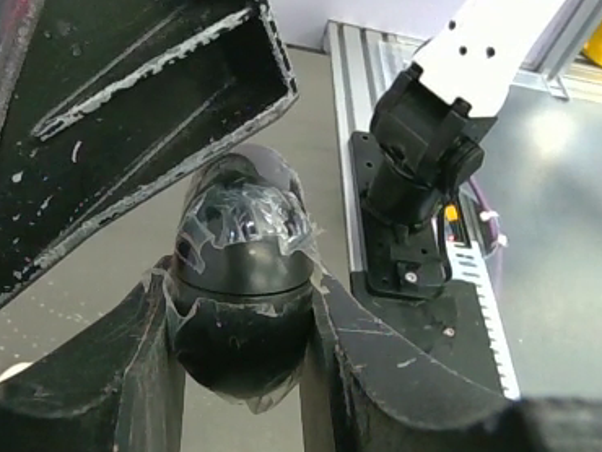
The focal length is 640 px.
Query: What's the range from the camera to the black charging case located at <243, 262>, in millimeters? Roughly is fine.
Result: 100 mm
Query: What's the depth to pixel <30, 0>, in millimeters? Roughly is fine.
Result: 96 mm
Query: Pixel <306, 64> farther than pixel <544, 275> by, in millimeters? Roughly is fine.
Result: 126 mm
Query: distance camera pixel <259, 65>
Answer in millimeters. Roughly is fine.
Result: 130 mm
